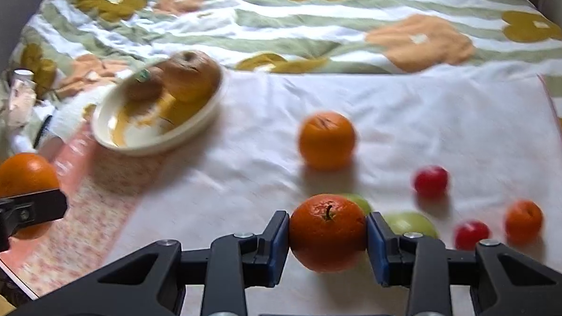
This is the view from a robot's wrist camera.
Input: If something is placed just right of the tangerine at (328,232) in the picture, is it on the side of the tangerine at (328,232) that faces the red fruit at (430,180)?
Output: Yes.
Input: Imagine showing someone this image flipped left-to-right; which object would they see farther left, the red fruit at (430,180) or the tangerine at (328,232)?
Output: The red fruit.
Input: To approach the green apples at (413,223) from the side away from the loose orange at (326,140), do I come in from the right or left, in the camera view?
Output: Right.
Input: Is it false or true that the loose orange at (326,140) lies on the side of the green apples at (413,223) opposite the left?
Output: False.
